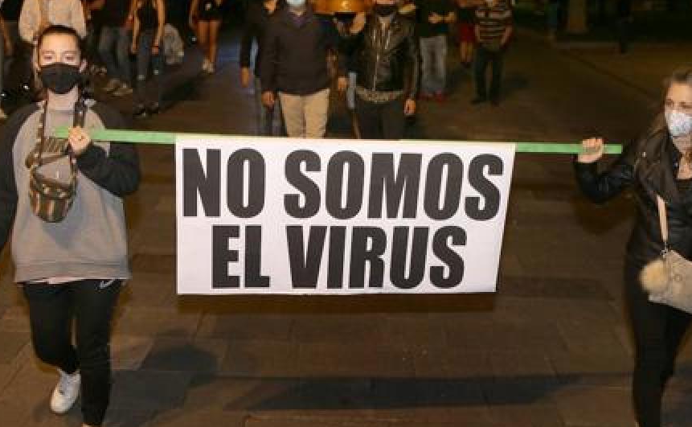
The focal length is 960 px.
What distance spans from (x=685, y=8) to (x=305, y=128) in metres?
37.0

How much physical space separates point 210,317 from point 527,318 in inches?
77.4

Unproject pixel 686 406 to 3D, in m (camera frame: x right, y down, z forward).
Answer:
(1.70, 0.96, 4.90)

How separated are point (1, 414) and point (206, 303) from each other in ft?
5.81

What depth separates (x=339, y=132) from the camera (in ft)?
39.7

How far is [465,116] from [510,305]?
24.7 feet

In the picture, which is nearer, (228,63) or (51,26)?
(51,26)

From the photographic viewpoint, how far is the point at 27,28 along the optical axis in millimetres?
10484

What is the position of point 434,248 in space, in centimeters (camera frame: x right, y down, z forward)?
(40, 16, 438)

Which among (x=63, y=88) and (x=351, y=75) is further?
(x=351, y=75)

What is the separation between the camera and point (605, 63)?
20.3 meters

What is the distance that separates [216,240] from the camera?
13.9 ft

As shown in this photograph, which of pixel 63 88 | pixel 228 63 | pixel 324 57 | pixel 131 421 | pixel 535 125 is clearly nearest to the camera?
pixel 63 88

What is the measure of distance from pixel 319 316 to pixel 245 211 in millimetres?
1879

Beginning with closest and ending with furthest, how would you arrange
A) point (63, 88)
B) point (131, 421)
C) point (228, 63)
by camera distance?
point (63, 88) → point (131, 421) → point (228, 63)

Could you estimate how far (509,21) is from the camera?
1397 centimetres

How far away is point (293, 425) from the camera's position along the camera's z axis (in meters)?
4.56

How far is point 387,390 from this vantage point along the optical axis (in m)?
4.98

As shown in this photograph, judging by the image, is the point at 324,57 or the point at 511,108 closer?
the point at 324,57

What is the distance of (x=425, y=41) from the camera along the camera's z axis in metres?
14.5

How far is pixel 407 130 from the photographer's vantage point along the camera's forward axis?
12.2 meters

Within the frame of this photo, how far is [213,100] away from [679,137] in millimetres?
11269

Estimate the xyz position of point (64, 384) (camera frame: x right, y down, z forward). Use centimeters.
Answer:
(-135, 82, 457)
